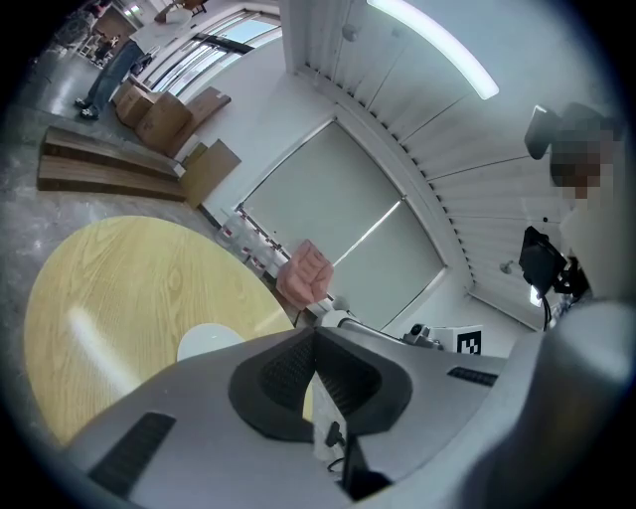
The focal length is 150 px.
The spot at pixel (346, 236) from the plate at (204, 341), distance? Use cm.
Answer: about 217.5 cm
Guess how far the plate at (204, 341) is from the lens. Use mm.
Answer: about 203 mm
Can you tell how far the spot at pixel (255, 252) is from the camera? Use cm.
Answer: about 185.5 cm
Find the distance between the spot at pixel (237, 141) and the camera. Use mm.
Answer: about 1723 mm
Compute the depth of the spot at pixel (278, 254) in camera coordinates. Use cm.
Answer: about 210.3 cm
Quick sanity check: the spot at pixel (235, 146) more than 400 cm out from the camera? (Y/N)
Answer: N
